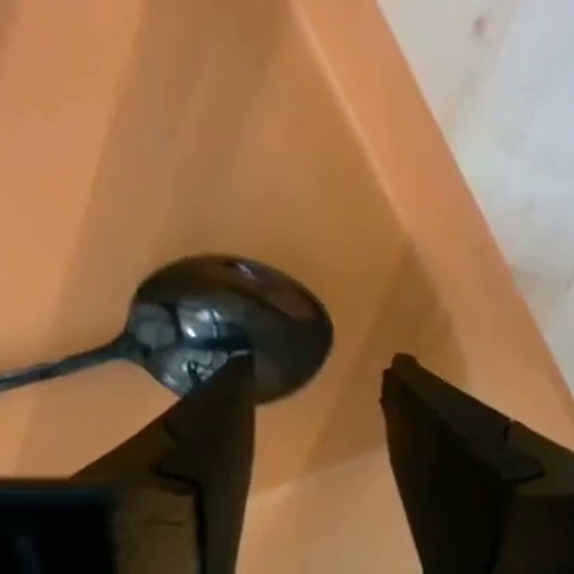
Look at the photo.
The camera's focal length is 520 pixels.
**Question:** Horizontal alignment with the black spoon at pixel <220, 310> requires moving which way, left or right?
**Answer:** Looks like left.

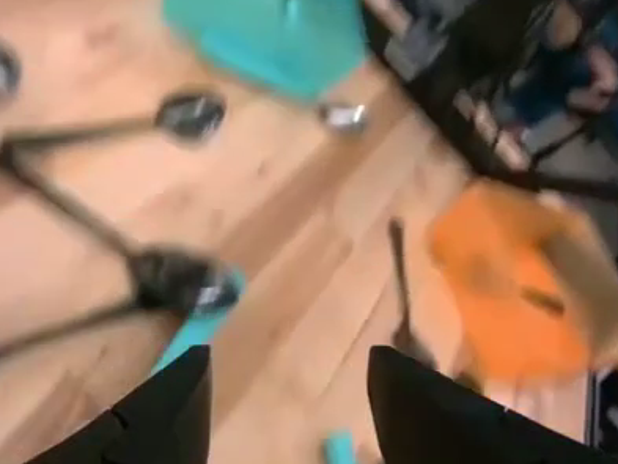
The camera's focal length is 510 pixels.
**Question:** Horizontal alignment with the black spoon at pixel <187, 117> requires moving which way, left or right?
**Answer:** Looks like left.

